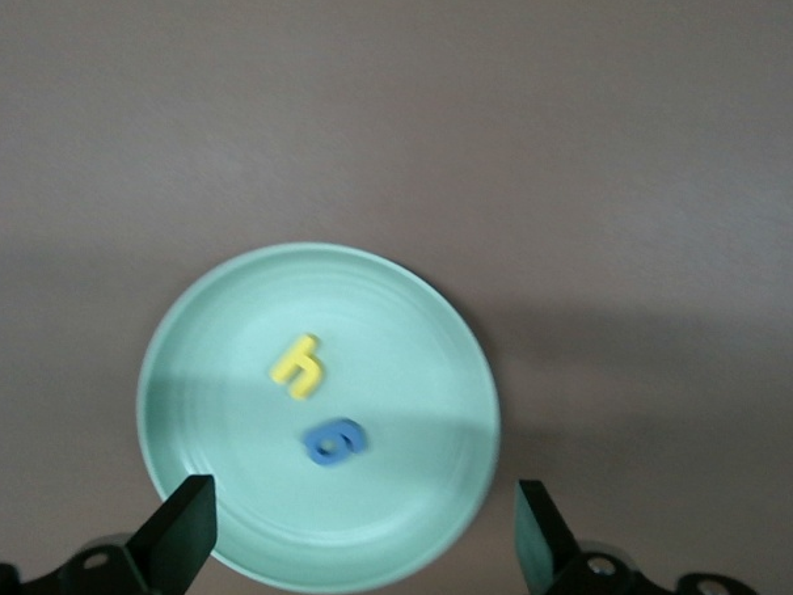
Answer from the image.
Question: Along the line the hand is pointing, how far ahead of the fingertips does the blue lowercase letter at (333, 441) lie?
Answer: 13.3 cm from the fingertips.

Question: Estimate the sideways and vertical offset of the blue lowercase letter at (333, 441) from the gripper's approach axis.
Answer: Shift 2.8 cm left and 2.5 cm down.

